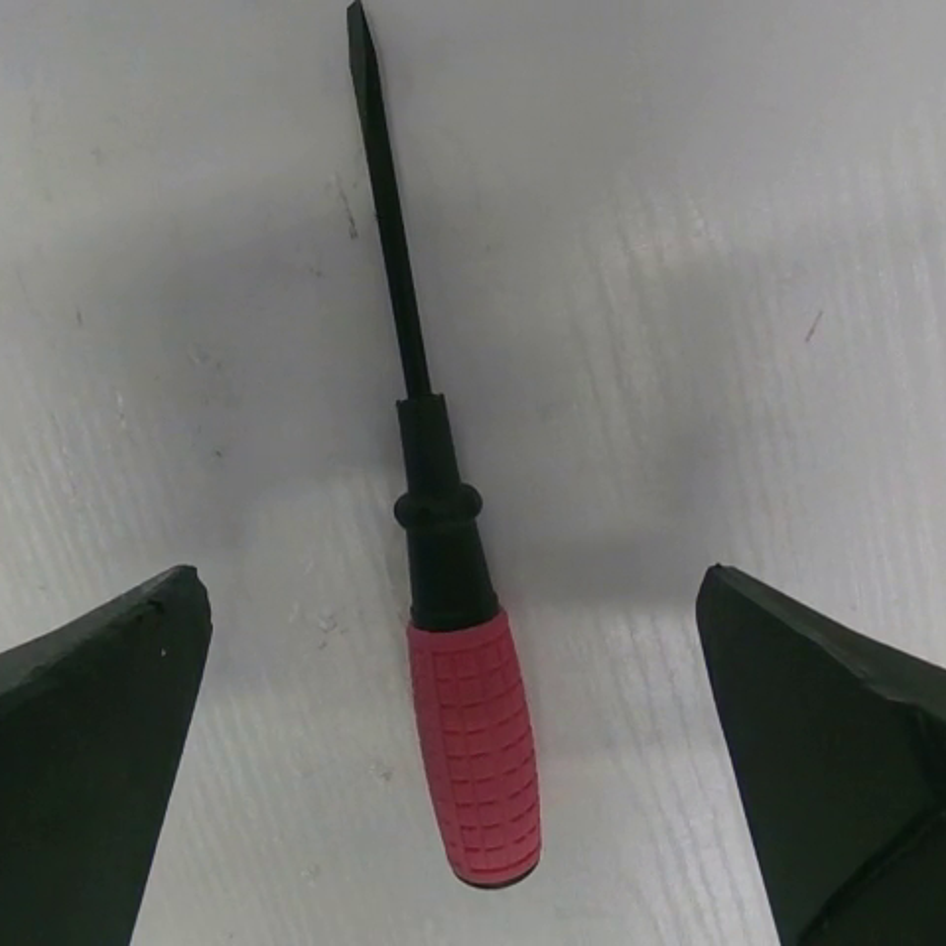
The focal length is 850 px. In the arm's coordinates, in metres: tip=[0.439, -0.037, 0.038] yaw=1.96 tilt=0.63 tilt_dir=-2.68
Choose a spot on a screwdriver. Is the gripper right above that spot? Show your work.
Screwdriver: at (464, 659)
Where the gripper would land: (457, 568)
Error right in the image: about 0.001 m
Error up in the image: about -0.016 m
Image right, in the arm's axes = (cos(yaw), sin(yaw)) = (cos(1.96), sin(1.96)) = (-0.379, 0.925)
Image up, in the arm's axes = (-sin(yaw), cos(yaw)) = (-0.925, -0.379)
Move = error right * image right + error up * image up = 0.001 * (-0.379, 0.925) + (-0.016) * (-0.925, -0.379) = (0.014, 0.007) m
New position = tip + move = (0.439, -0.037) + (0.014, 0.007) = (0.453, -0.030) m
Length of the move = sqrt(0.014^2 + 0.007^2) = 0.016 m
Lined up (within 0.02 m)? 0.016 < 0.02, so yes
